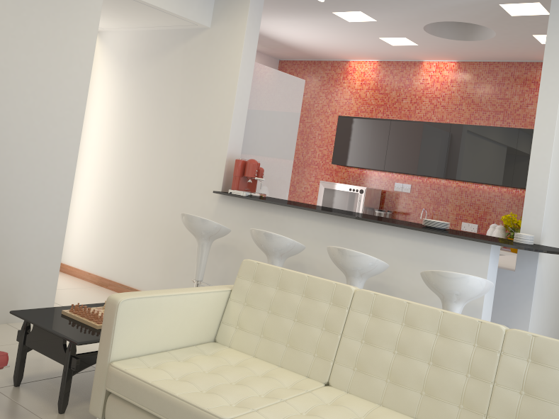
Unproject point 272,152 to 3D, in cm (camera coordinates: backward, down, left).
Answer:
(-657, -60, 7)

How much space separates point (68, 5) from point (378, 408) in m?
3.85

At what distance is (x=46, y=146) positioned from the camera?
500cm

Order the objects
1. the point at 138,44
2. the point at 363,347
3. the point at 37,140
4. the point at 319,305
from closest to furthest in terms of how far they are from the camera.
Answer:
1. the point at 363,347
2. the point at 319,305
3. the point at 37,140
4. the point at 138,44

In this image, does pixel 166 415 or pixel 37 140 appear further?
pixel 37 140

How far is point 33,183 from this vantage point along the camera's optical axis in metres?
4.97

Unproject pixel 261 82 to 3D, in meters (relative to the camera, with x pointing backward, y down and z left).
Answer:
(-6.27, -1.28, 0.18)

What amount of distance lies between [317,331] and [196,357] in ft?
2.11

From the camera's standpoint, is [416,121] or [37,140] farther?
[416,121]

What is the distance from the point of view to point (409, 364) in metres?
2.97

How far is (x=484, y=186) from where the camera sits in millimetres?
7431

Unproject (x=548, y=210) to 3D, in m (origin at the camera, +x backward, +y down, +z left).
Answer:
(-4.70, 0.01, -2.03)

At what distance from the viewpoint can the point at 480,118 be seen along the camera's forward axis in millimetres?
7493

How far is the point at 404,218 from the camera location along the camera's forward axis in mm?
8066

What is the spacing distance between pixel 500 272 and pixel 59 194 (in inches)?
140

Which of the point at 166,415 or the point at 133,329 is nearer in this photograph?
the point at 166,415

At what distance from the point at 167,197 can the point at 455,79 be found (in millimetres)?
3923

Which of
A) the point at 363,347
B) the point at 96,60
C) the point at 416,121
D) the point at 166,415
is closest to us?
the point at 166,415

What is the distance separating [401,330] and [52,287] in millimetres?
3283

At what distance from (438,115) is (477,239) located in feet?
13.0

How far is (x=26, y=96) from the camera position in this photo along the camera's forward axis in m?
4.80

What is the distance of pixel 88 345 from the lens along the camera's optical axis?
4753 millimetres

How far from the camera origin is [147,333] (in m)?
3.26
